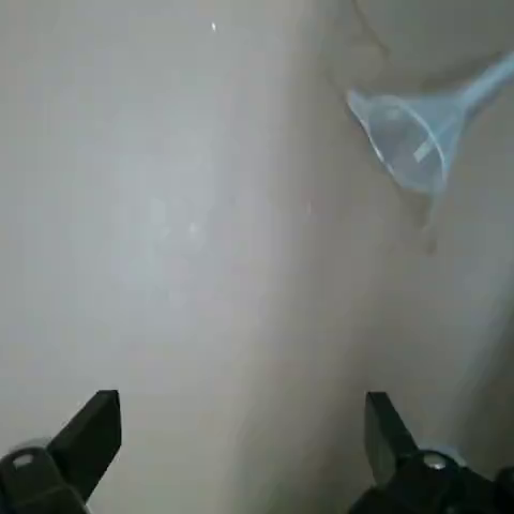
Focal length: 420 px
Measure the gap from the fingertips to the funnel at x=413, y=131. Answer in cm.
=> 30.8 cm
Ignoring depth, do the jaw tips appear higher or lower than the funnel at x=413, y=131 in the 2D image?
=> lower
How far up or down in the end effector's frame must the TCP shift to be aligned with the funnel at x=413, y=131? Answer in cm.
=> up by 14.0 cm
